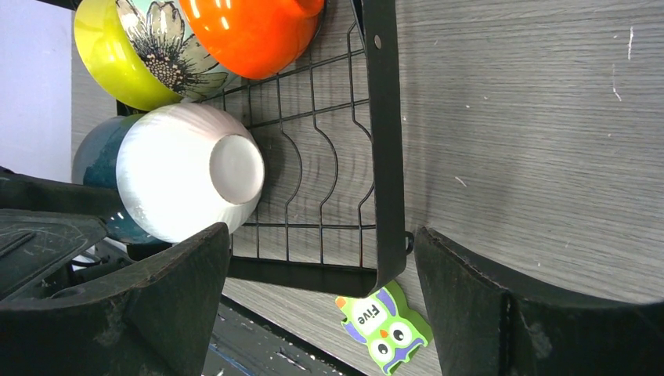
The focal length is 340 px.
Query: If an object at the centre and the smooth white bowl seen at (189, 168) were listed from right to left, would the smooth white bowl seen at (189, 168) be listed after or before the centre object?
Result: after
Query: Of the two upright gridlines in a rule-of-thirds overlay, which one, right or left, is closer to the smooth white bowl seen at (189, 168)?
Result: left
